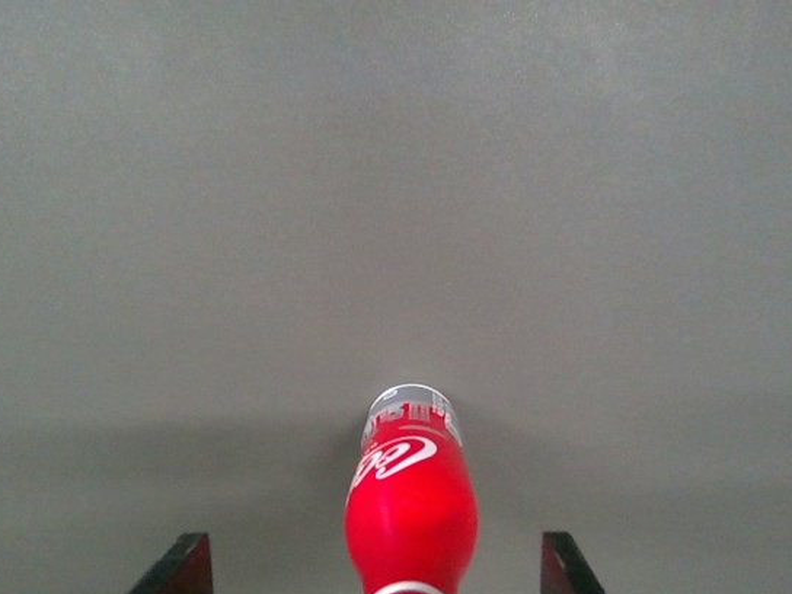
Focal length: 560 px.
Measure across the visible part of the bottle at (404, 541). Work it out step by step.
True span ≈ 4.6 cm
Edge pixels: (345, 541), (476, 541)
Span in the image = 476 − 345 = 131 px
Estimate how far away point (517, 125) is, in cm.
28.5
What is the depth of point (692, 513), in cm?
33.5
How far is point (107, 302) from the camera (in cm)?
30.3
